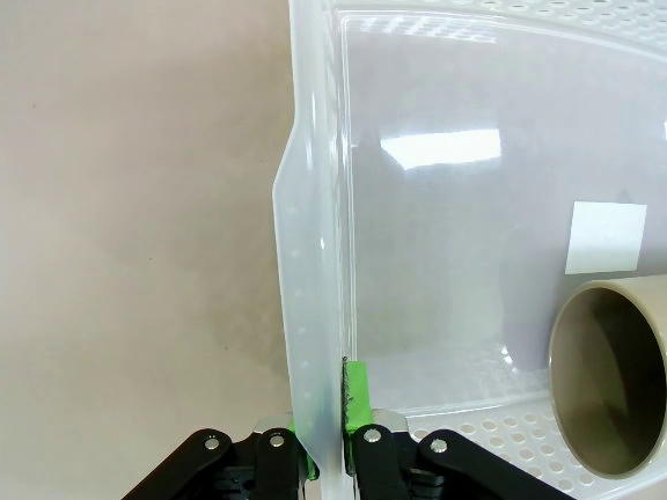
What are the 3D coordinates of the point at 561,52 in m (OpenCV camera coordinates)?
(0.093, -0.081, 0.141)

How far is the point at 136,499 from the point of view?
70mm

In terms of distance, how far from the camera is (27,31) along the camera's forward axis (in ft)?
0.429

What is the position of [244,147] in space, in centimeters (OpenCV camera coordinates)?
(-3.4, -3.9, 15.5)

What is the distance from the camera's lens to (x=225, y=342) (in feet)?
0.590

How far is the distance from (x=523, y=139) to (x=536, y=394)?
129 millimetres

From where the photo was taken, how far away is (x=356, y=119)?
0.149m

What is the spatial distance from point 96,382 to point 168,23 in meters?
0.173

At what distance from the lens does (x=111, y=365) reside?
0.183 metres

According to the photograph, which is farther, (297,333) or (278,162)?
(278,162)

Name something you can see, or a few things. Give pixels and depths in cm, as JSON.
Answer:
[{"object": "basket", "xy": [310, 269], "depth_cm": 9.3}, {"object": "white sticker", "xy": [608, 237], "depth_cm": 16.7}]

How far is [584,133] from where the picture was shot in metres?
0.152

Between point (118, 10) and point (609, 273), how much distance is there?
0.246 meters

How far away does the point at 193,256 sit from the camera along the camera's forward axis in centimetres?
16.7

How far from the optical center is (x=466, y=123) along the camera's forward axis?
0.150 metres

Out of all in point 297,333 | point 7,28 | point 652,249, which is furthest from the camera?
point 652,249

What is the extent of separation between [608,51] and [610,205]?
7.0cm

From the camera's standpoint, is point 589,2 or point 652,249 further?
point 652,249
